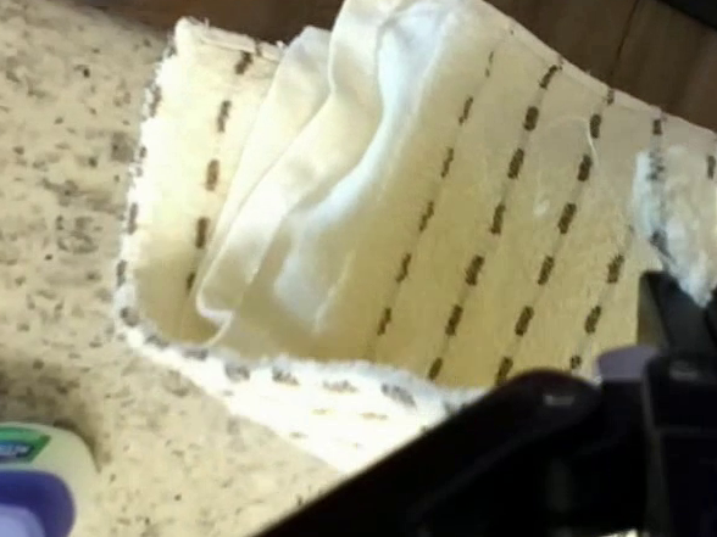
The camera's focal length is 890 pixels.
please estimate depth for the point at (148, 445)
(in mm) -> Approx. 321 millimeters
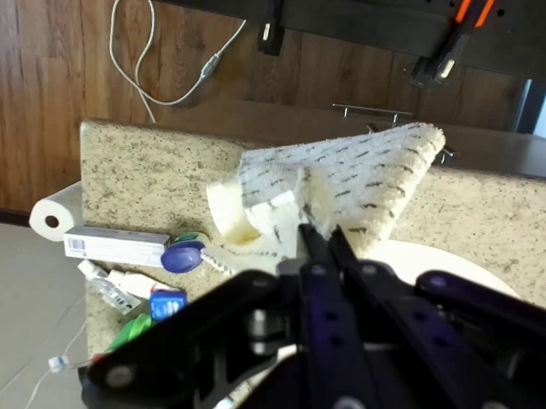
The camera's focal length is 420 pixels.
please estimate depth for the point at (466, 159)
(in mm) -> Approx. 595 millimeters
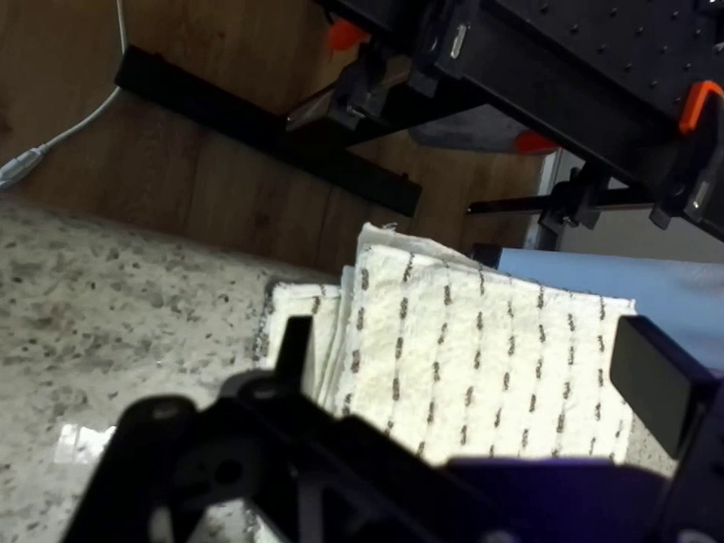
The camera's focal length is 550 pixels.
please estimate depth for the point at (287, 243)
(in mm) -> Approx. 1203 millimeters
